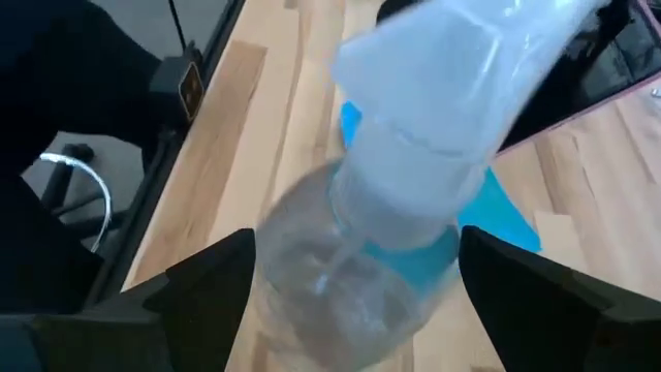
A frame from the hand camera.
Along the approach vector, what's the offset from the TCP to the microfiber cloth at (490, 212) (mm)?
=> 206mm.
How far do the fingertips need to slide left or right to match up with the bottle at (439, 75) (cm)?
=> 1.5cm right.
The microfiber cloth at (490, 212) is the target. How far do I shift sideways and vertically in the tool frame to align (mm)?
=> 147mm right, 84mm down.
